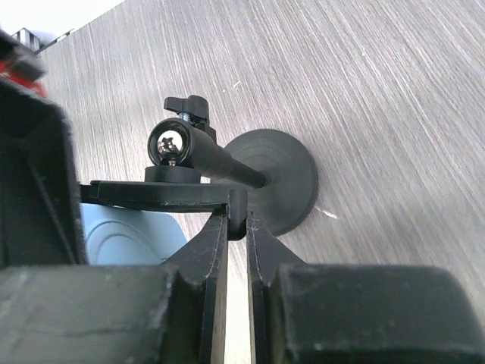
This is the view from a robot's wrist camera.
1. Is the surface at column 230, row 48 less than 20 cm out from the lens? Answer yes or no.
No.
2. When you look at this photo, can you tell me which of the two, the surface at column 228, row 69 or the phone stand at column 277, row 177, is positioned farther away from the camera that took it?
The surface at column 228, row 69.
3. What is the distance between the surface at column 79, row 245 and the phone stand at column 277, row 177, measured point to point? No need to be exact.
23 cm.
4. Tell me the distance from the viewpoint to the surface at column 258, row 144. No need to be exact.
32 cm.
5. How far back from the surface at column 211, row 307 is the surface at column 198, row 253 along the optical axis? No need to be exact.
2 cm.
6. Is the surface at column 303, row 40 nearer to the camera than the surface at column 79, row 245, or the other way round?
The surface at column 79, row 245.
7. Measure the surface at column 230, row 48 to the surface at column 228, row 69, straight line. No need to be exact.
3 cm.
